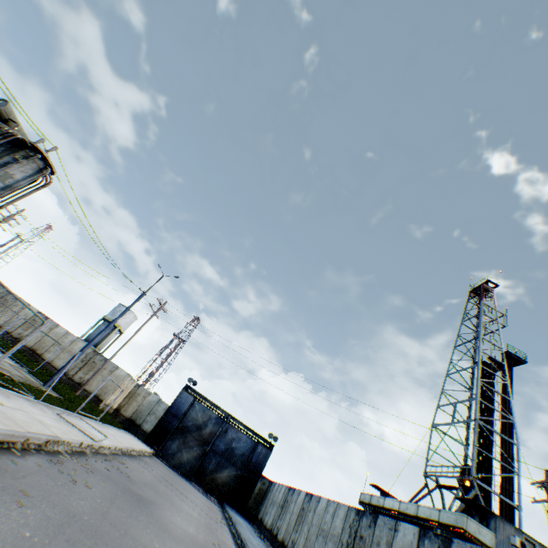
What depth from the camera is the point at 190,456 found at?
1019 inches

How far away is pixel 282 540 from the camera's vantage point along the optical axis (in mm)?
16547

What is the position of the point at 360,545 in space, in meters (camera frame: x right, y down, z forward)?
(3.22, 10.18, 10.26)

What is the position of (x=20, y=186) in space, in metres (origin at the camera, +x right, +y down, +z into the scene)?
(-9.19, -3.19, 9.95)

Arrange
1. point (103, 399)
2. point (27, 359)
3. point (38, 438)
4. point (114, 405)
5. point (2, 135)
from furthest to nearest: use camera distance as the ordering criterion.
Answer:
point (114, 405) > point (103, 399) > point (27, 359) > point (2, 135) > point (38, 438)

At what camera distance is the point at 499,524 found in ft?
54.7

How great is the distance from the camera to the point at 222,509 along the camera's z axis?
66.9ft

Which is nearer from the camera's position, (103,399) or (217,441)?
(103,399)

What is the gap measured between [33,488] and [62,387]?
63.9ft

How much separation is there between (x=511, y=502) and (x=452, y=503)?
4566 mm

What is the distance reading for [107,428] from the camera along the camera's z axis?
17344 mm

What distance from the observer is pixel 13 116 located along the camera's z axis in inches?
439

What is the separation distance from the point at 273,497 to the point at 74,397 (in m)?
17.2

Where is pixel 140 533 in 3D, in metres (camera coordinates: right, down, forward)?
(-3.06, 5.98, 6.30)

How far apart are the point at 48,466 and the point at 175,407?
23.7 meters

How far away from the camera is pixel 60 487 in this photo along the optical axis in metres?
5.73

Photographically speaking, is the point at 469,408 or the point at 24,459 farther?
the point at 469,408

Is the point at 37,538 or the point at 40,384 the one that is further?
the point at 40,384

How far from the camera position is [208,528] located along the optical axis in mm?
11484

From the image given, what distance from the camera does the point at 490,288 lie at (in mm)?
36281

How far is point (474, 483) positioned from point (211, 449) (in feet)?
72.9

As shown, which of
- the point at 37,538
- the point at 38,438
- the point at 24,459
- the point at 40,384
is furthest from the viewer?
the point at 40,384

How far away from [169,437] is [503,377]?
34.4 meters
